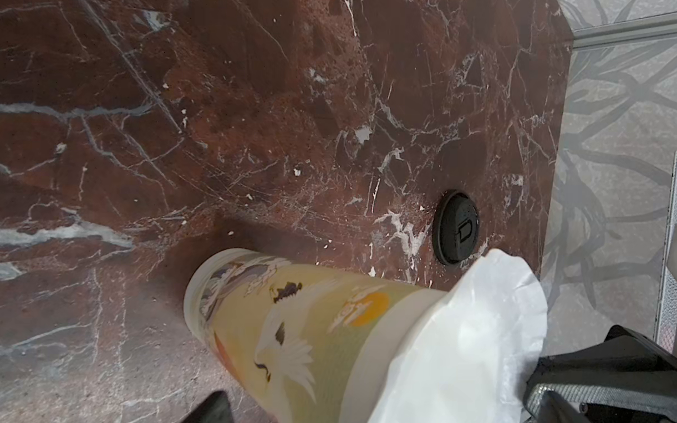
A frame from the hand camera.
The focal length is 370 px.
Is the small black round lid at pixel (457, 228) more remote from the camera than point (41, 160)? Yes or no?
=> Yes.
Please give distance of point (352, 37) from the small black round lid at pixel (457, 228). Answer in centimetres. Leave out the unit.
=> 23.0
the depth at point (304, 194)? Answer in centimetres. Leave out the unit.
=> 29.7
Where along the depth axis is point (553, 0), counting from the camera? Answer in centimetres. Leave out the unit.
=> 61.9
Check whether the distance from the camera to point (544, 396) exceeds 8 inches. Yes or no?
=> No.
